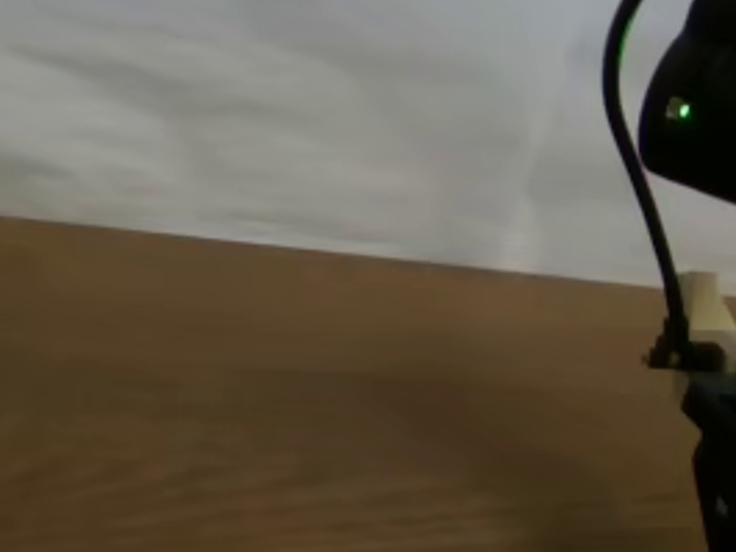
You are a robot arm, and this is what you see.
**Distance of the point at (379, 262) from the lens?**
About 0.651 meters.

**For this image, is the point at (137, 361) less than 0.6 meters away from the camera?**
Yes.

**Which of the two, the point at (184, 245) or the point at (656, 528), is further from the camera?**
The point at (184, 245).

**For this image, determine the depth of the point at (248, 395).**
About 0.463 meters.

